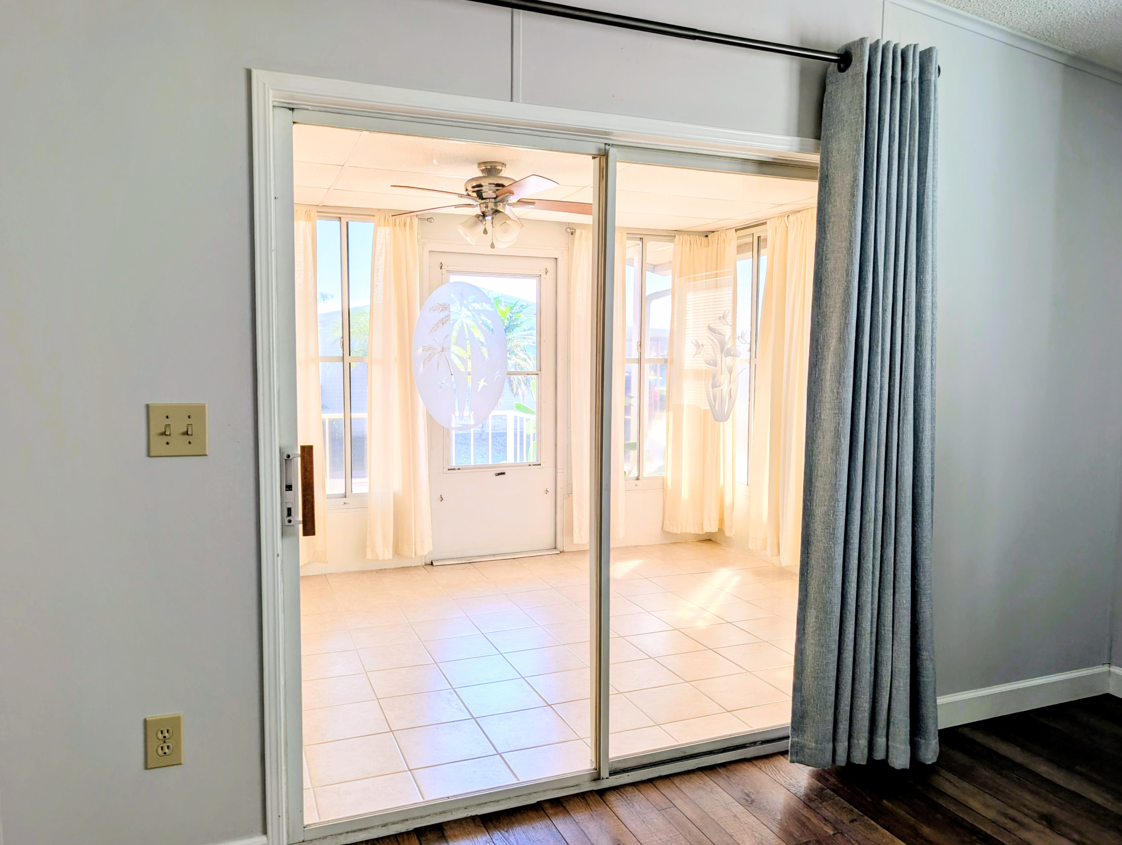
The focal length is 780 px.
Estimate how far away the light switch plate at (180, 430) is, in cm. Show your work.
Opposite edges: (148, 430), (207, 430)
Actual size ≈ 13.6 cm
Size in the image = 207 - 148 = 59 px
Distance = focal length × actual size / size in the image = 780 × 13.6 / 59 = 179.8 cm
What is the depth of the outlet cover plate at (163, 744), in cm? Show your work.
Opposite edges: (163, 715), (163, 766)
Actual size ≈ 12.2 cm
Size in the image = 766 - 715 = 51 px
Distance = focal length × actual size / size in the image = 780 × 12.2 / 51 = 186.6 cm
